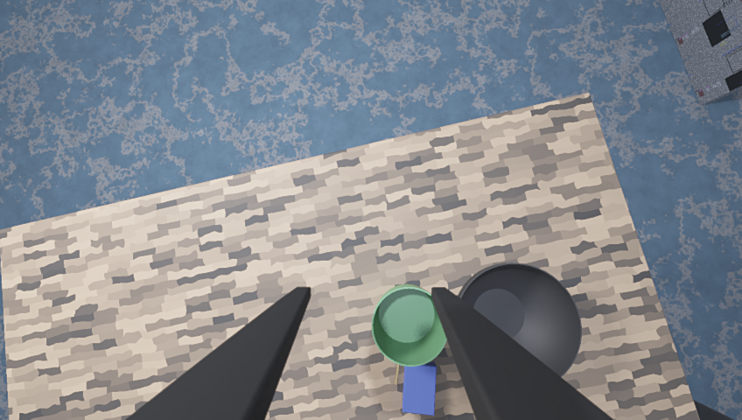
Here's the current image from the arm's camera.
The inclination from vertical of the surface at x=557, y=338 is 24°.
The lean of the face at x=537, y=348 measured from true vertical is 40°.
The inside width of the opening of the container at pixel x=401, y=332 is 2.8 inches.
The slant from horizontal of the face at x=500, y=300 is 0°.
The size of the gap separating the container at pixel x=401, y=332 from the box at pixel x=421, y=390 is 0.7 inches.
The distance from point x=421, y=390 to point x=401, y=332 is 2.5 inches.
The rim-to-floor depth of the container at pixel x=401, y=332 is 2.5 inches.
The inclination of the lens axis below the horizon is 82°.
